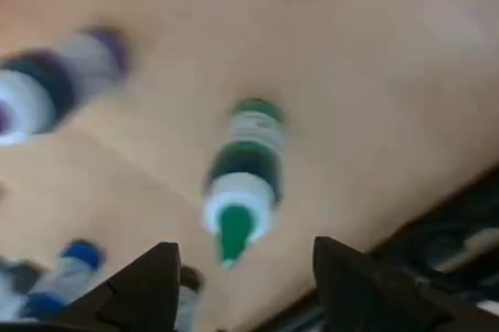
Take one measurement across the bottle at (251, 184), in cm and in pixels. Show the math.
Physical size ≈ 3.4 cm
Opposite edges: (207, 180), (280, 187)
Size in pixels = sqrt((280 - 207)^2 + (187 - 180)^2) = 73 px
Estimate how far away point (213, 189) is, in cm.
15.4
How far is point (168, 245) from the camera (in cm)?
9.7
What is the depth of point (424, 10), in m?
0.172
